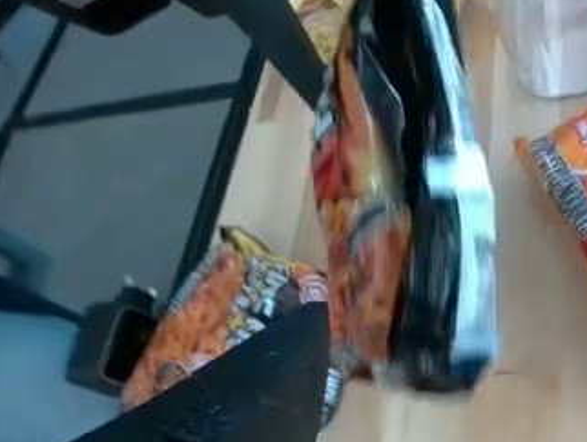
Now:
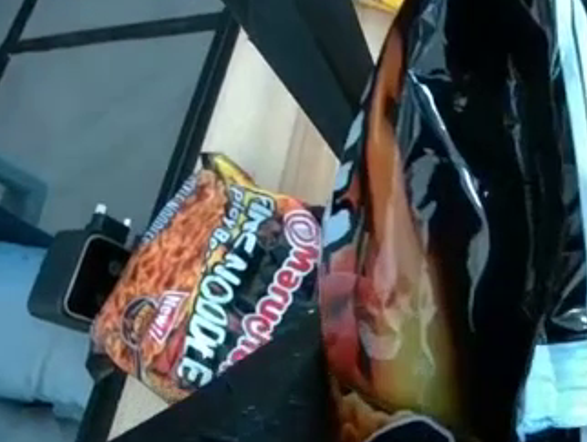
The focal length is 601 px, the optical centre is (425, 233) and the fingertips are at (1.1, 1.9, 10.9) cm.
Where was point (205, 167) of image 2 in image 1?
[223, 240]
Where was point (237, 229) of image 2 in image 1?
[256, 295]
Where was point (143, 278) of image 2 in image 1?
[170, 344]
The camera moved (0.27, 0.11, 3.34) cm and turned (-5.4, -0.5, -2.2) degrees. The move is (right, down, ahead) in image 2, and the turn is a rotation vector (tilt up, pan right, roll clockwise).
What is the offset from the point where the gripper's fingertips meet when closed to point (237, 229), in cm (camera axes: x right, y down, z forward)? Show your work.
Match in image 1: (256, 295)
Lens distortion: small
Without the rotation = (256, 295) rotated by (5.4, 0.5, 2.2) degrees = (261, 232)
Parallax in x = 261 - 237 = 24 px
Pixels from centre = 261 - 425 = -164 px
Depth = (focal length * move right - pixels from centre * move ahead) / parallax = (601 * 0.27 - (-164) * 3.34) / 24 = (162.27 - (-547.76)) / 24 = 710.03 / 24 = 29.6 cm
Right of the camera = (x - centre x) * depth / focal length = (237 - 425) * 29.6 / 601 = -9.3 cm
Down from the camera = (y - centre y) * depth / focal length = (229 - 233) * 29.6 / 601 = -0.2 cm
Offset = (right, down, depth) - fingertips = (-9.3, -0.2, 29.6) - (1.1, 1.9, 10.9) = (-10.4, -2.1, 18.7) cm
Between the fingers? no
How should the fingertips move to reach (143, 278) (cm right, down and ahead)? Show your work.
Match in image 1: (170, 344)
Lens distortion: small
Without the rotation = (170, 344) rotated by (5.4, 0.5, 2.2) degrees = (176, 276)
Parallax in x = 176 - 143 = 33 px
Pixels from centre = 176 - 425 = -249 px
Depth = (focal length * move right - pixels from centre * move ahead) / parallax = (601 * 0.27 - (-249) * 3.34) / 33 = (162.27 - (-831.66)) / 33 = 993.93 / 33 = 30.1 cm
Right of the camera ≈ -14.3 cm
Down from the camera ≈ 2.3 cm
Offset = (right, down, depth) - fingertips = (-14.3, 2.3, 30.1) - (1.1, 1.9, 10.9) = (-15.4, 0.4, 19.2) cm
Between the fingers? no
